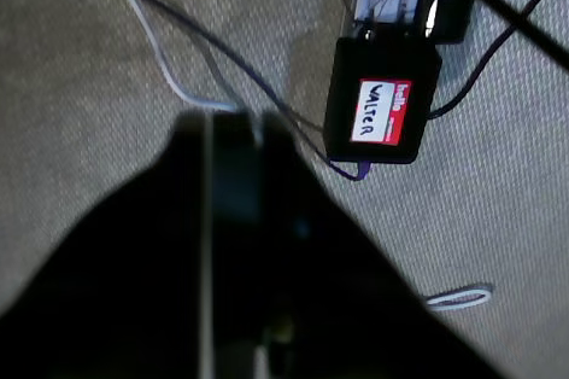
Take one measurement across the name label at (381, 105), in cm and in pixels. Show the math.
True size: about 6.7 cm
Endpoints: (375, 143), (386, 80)
Apparent size = sqrt((386 - 375)^2 + (143 - 80)^2) = 64 px
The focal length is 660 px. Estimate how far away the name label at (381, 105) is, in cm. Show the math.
Distance from the camera = focal length * true size / apparent size = 660 * 6.7 / 64 = 69.1 cm
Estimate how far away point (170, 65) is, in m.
0.674
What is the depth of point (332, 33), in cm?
64.8
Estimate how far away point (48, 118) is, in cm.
70.2
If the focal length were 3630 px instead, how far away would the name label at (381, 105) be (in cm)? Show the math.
Distance from the camera = focal length * true size / apparent size = 3630 * 6.7 / 64 = 380.0 cm
